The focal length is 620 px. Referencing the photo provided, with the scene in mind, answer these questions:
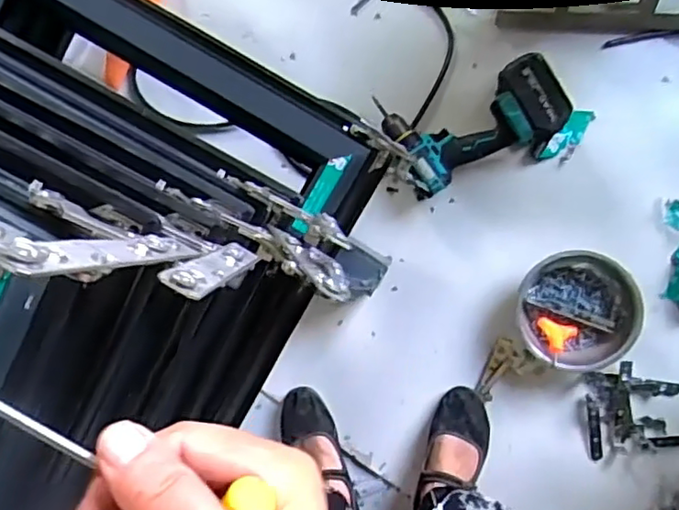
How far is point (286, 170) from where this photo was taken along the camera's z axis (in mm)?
1045

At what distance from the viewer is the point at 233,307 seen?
53.8 centimetres

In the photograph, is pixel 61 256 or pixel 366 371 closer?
pixel 61 256

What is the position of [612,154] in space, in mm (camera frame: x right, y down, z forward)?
(429, -158, 980)

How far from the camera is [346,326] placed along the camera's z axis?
1.053 metres

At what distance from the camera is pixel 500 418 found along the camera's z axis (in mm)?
1114

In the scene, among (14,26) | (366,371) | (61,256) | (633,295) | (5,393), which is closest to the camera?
(61,256)

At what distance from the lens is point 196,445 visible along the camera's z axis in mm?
222

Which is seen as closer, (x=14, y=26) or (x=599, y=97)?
(x=14, y=26)

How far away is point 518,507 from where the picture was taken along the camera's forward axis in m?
1.099

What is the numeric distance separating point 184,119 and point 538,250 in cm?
62.1

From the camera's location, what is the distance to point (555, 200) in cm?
98.4

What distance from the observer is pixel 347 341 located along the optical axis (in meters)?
1.059

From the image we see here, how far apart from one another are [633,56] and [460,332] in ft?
1.657

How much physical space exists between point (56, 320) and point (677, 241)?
0.936 metres

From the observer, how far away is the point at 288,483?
8.45 inches

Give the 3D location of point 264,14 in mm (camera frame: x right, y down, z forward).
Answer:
(-124, -399, 1034)

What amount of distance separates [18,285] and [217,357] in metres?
0.289

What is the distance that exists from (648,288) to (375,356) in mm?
448

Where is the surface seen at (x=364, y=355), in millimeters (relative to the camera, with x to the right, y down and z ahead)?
(43, 170, 1057)

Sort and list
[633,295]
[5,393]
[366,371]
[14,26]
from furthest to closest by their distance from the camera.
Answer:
[366,371], [633,295], [14,26], [5,393]

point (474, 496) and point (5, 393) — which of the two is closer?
point (5, 393)

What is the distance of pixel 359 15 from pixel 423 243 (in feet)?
1.253
